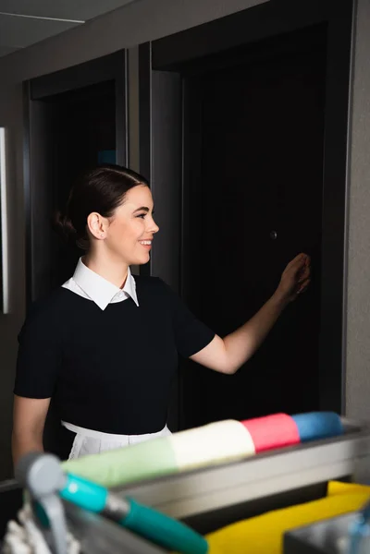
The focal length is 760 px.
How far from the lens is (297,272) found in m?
2.39

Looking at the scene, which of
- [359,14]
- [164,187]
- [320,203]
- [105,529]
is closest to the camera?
[105,529]

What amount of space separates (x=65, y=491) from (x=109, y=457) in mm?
187

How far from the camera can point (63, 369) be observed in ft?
6.93

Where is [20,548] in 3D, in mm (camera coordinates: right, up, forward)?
(-193, -320, 888)

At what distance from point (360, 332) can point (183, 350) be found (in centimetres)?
55

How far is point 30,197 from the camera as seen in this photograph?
379 cm

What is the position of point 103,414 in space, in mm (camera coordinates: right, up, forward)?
(-231, -387, 2131)

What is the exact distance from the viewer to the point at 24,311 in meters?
3.87

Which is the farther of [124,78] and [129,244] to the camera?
[124,78]

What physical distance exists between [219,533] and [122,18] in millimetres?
2392

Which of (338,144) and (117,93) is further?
(117,93)

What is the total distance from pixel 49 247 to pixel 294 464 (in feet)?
9.30

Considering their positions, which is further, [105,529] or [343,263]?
[343,263]

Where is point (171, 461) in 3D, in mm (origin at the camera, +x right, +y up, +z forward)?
(-20, -270, 1105)

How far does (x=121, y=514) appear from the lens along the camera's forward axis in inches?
36.8

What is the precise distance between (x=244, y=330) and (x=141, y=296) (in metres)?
0.35

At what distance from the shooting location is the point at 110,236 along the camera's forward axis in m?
2.21

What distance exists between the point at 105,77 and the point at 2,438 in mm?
2015

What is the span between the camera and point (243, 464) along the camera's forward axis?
1110 mm

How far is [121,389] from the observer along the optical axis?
6.99ft

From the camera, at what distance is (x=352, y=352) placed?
2104 mm

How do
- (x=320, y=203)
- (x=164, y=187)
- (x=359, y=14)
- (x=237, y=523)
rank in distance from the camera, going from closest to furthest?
1. (x=237, y=523)
2. (x=359, y=14)
3. (x=320, y=203)
4. (x=164, y=187)
